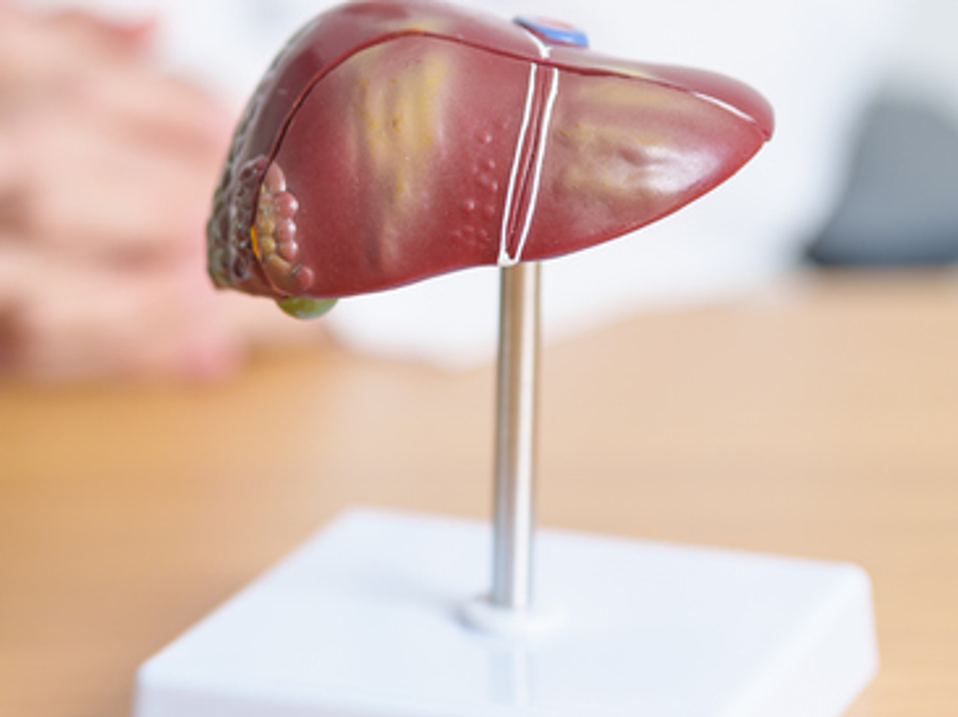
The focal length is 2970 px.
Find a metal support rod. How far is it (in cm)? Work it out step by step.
Position in the image: (516, 440)
Edge pixels: (511, 613), (519, 265)
Apparent span = √((519 - 511)² + (613 - 265)²) = 348 px
Real span ≈ 8.7 cm
Depth = focal length × real span / apparent span = 2970 × 8.7 / 348 = 74.2 cm
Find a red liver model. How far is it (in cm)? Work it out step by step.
Position in the image: (459, 150)
Edge pixels: (213, 197), (768, 108)
Apparent span = √((768 - 213)² + (197 - 108)²) = 562 px
Real span ≈ 13.1 cm
Depth = focal length × real span / apparent span = 2970 × 13.1 / 562 = 69.2 cm
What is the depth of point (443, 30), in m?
0.698
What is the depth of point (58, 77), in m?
1.072
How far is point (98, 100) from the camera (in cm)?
106.4
